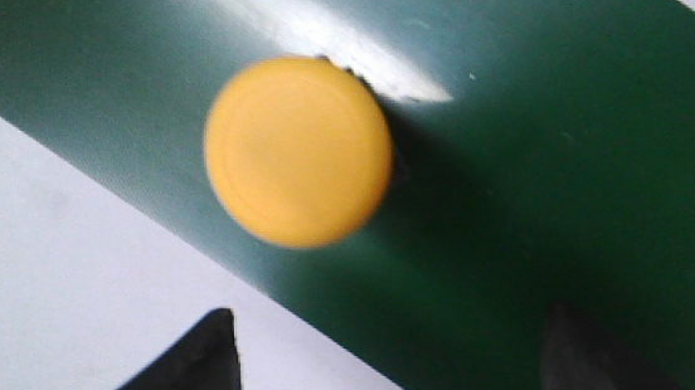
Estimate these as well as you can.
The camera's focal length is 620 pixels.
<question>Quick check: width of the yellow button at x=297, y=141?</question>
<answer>1.5 inches</answer>
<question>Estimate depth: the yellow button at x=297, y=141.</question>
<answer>4.8 inches</answer>
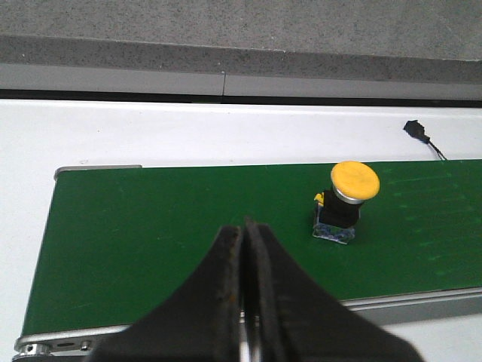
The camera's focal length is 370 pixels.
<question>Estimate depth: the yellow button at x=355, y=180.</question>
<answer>11.6 inches</answer>
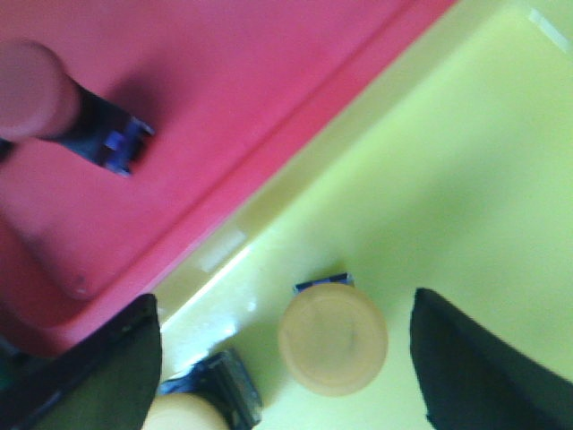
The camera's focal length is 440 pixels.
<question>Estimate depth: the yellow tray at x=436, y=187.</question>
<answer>9.0 inches</answer>
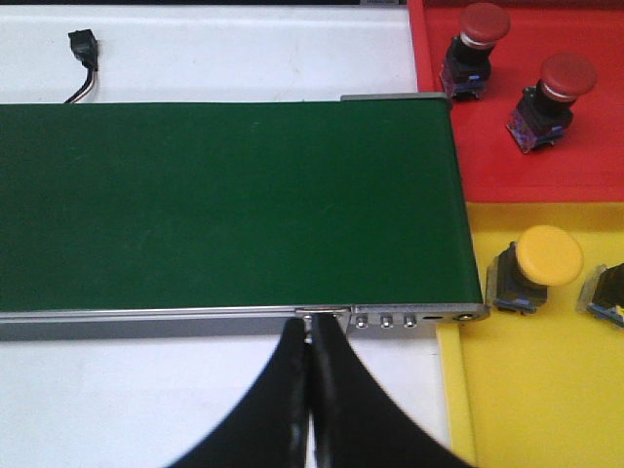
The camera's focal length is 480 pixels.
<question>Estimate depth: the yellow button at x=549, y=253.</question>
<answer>11.1 inches</answer>
